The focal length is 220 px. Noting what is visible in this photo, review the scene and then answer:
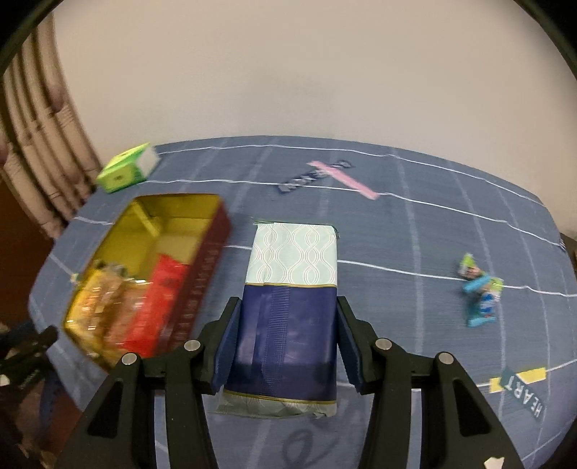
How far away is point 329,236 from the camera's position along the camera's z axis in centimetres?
13.4

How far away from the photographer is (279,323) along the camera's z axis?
0.10 meters

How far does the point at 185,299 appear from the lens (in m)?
0.19

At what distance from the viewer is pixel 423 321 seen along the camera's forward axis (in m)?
0.18

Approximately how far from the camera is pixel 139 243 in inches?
11.32

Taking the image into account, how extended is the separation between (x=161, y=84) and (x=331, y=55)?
0.41 metres

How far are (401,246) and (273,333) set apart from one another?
0.21m

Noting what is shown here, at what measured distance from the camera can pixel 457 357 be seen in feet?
0.50

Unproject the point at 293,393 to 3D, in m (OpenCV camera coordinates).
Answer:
(0.003, 0.065, 0.083)

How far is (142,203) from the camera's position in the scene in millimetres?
295

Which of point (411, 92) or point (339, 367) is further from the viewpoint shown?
point (411, 92)

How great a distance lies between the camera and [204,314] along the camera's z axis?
0.22 metres

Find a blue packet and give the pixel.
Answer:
[482,292]

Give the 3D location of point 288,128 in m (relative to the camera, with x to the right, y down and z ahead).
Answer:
(0.002, -0.246, 0.427)

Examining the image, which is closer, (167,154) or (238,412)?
(238,412)

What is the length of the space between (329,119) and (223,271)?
0.35 meters

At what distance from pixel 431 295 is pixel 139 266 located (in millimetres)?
368

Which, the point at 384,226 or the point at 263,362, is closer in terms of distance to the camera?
the point at 263,362
